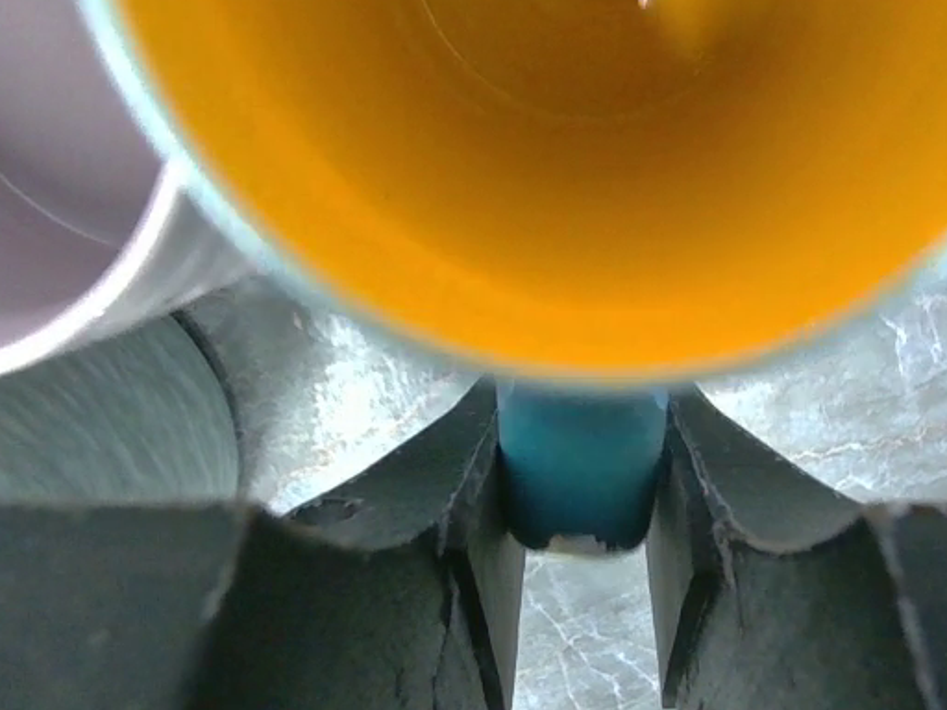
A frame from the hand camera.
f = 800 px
Counting only the direction the gripper points, the mug at (x=12, y=232) is ahead of the jaw tips by 1.0 inches.
The off-center distance of the mug at (x=12, y=232) from the gripper centerline is 4.5 inches left.
